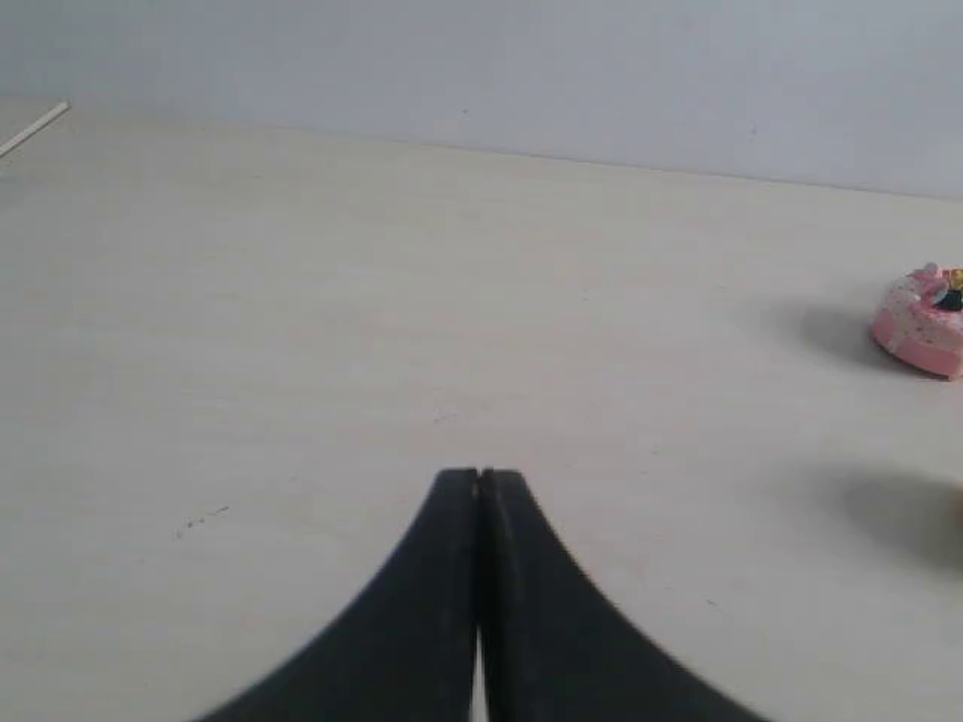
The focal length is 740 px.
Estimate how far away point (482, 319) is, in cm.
41.7
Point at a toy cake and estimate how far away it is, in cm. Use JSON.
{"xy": [920, 321], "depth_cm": 40.1}
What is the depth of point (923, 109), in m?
0.60
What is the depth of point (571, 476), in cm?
32.5
